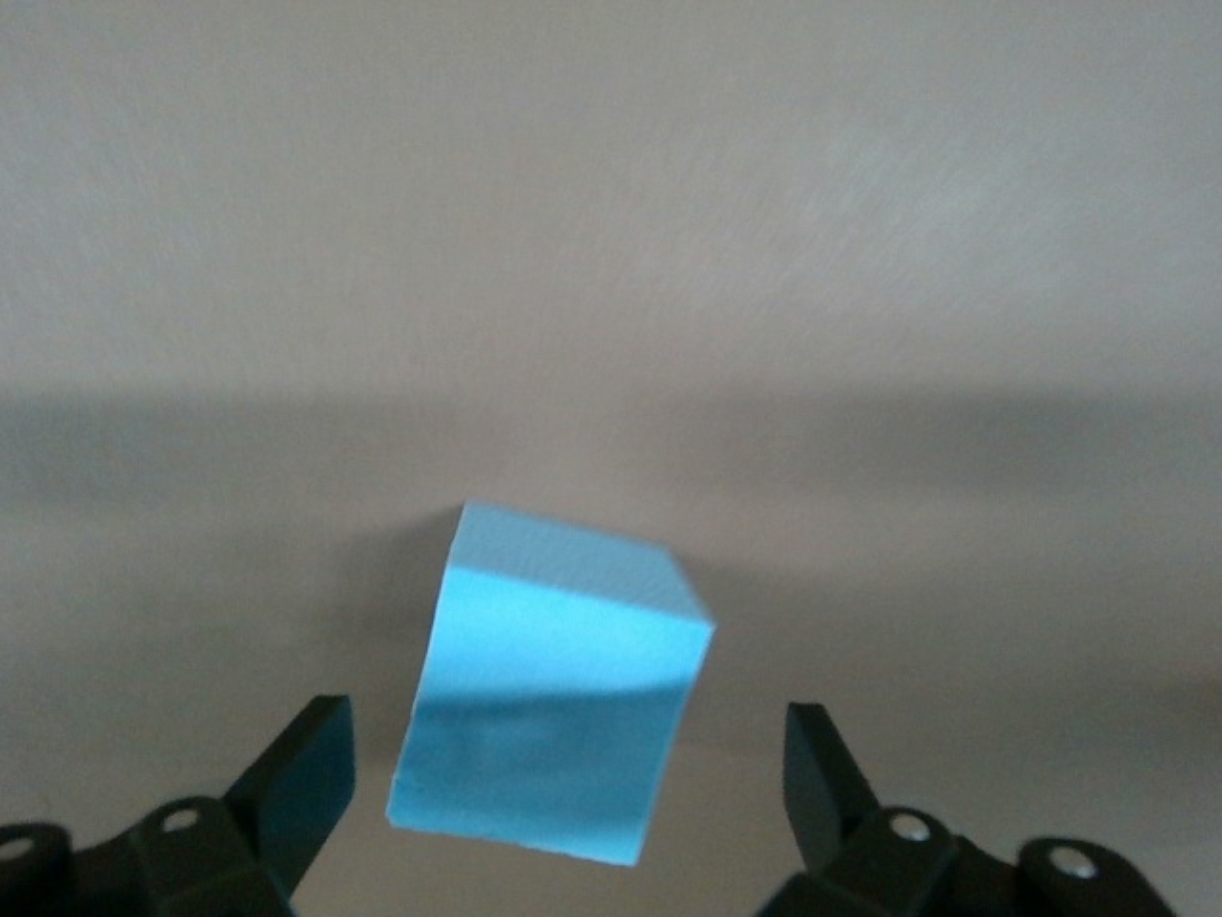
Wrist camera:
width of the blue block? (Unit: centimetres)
5.5

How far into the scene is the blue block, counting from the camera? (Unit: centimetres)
15.2

